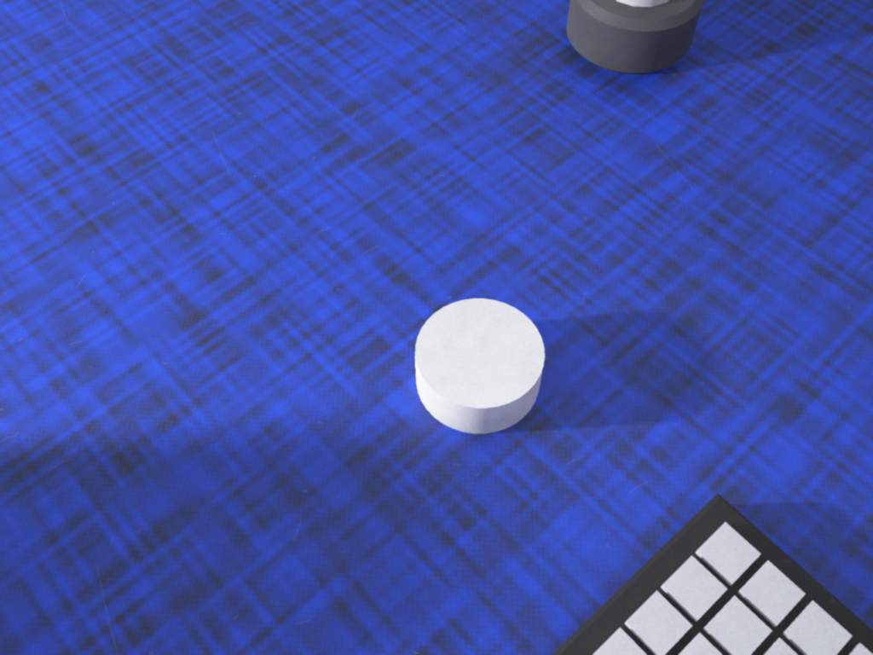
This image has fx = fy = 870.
Prompt: How far off is the cap near (478, 365) from whoever took this picture?
Response: 35.1 centimetres

Prompt: 40 centimetres: is the spot at pixel (660, 636) farther than that from the camera?
Response: No

Prompt: Next: the spot at pixel (367, 232) or the spot at pixel (424, 360), which is closer to the camera?
Response: The spot at pixel (424, 360)

Prompt: What depth does the camera see the spot at pixel (552, 180) at?
Response: 43.7 centimetres

Prompt: I'd like to know which is nearer the camera: the spot at pixel (222, 194) or the spot at pixel (520, 385).
Response: The spot at pixel (520, 385)

